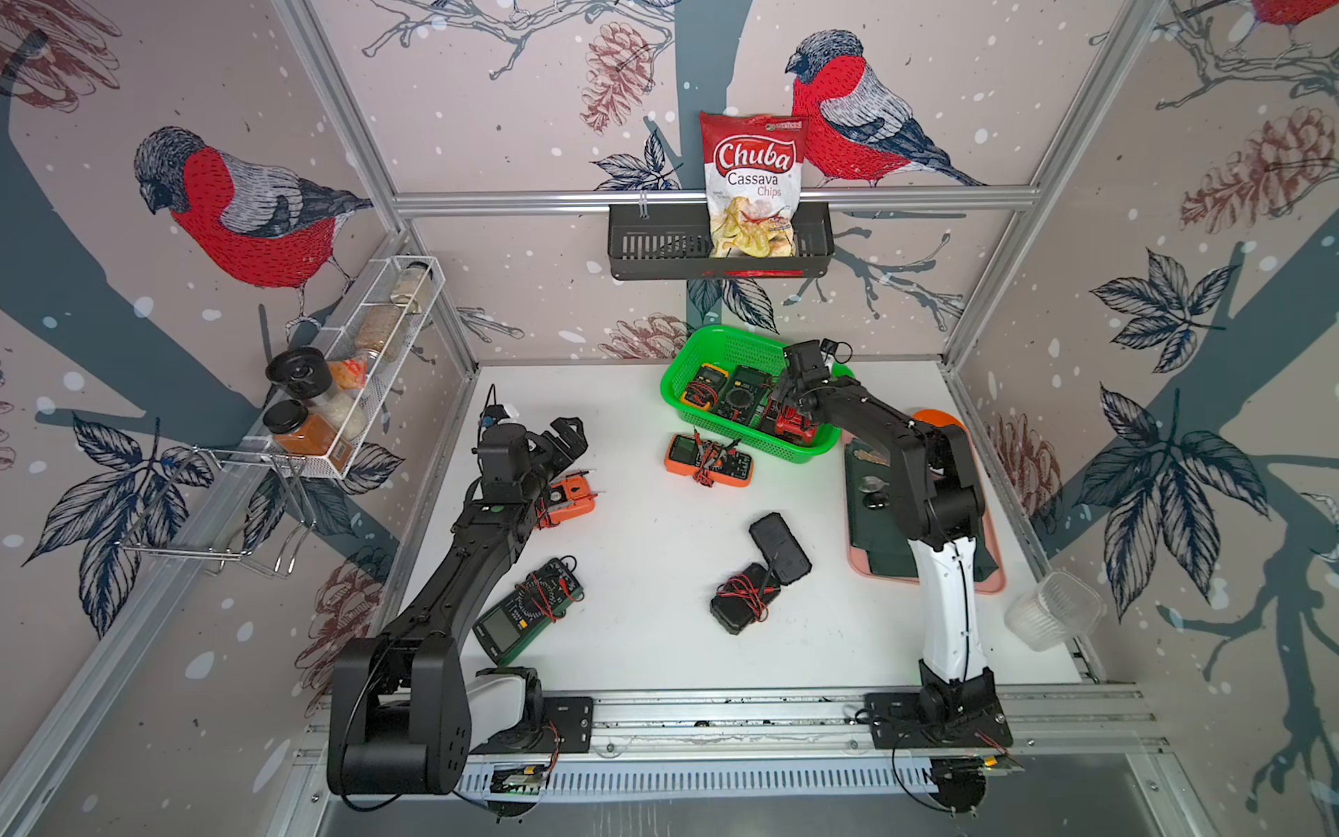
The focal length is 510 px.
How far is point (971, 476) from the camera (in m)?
0.616
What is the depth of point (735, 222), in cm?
86.5
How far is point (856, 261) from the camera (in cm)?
110.8
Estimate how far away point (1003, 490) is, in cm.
106.0
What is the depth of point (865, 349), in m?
1.265
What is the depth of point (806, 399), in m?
0.815
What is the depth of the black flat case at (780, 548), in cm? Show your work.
True size ≈ 11.4 cm
Edges: (763, 518), (798, 577)
Size in pixels = √((798 - 763)² + (577 - 518)²) = 69 px
Distance from the camera = focal length · true size / size in pixels = 510 · 11.4 / 69 = 84.3 cm
